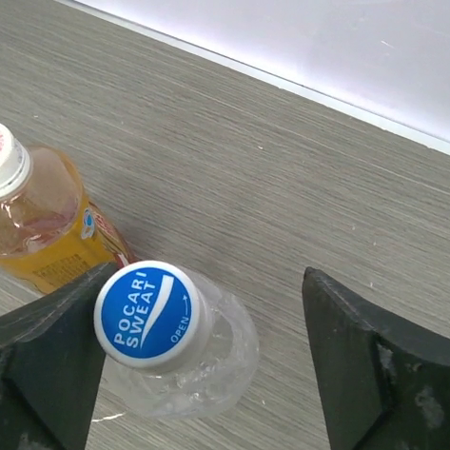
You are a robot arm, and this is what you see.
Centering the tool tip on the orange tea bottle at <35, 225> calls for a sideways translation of 0.08 m left.
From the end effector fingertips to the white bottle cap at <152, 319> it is 0.04 m.
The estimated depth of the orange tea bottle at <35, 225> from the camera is 0.19 m.
